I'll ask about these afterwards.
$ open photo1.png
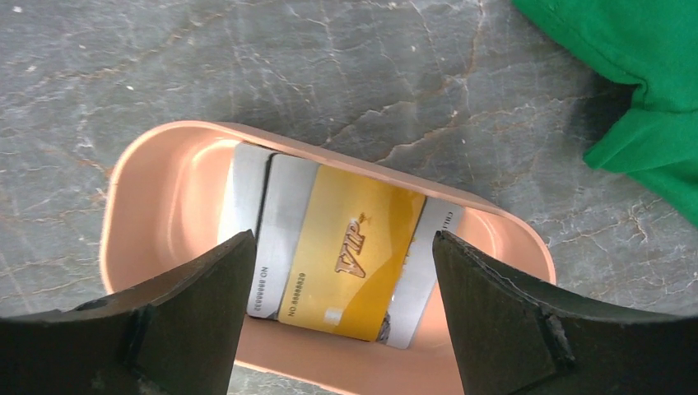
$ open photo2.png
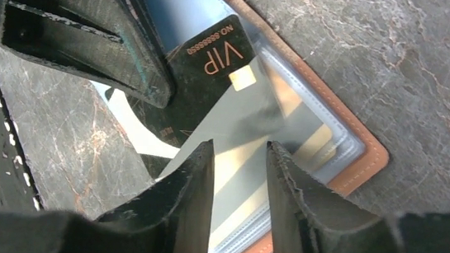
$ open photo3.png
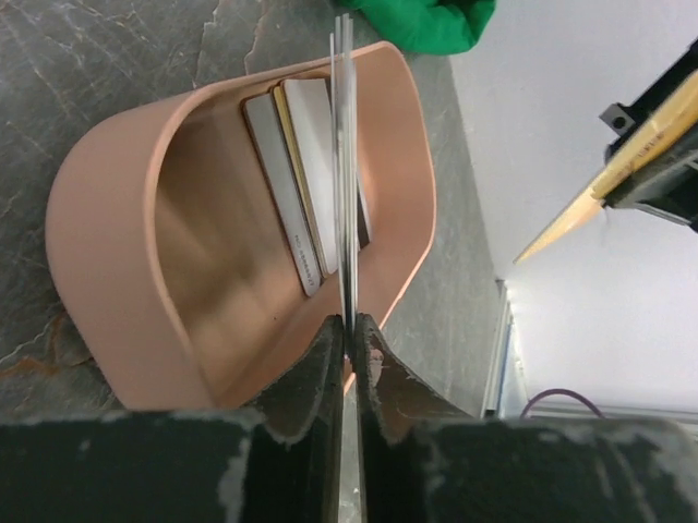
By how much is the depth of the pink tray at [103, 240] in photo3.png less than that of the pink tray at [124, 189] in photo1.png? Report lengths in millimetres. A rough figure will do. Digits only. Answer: 52
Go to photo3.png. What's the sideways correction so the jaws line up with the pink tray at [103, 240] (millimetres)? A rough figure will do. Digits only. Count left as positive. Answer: 50
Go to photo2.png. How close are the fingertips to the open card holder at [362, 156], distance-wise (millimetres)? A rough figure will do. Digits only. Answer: 52
